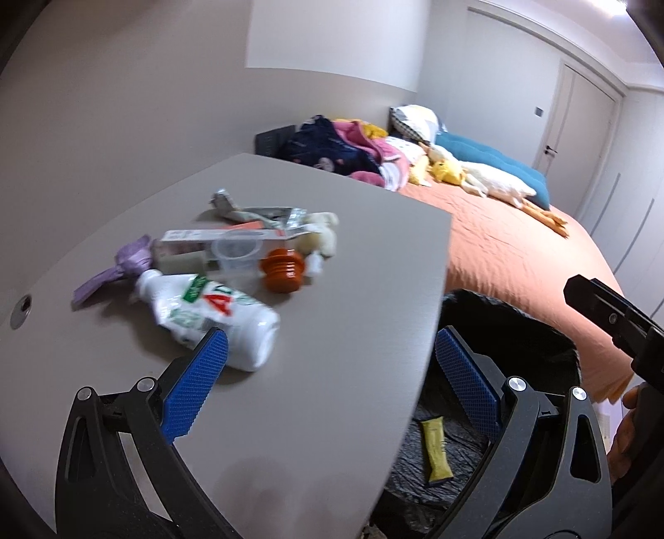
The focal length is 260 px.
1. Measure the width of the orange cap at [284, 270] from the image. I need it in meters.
0.043 meters
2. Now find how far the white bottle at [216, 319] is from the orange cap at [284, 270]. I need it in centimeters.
8.1 centimeters
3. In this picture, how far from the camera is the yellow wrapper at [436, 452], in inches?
14.0 inches
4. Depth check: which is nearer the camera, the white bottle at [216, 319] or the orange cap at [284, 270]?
The white bottle
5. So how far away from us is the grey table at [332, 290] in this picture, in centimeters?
26.4 centimeters
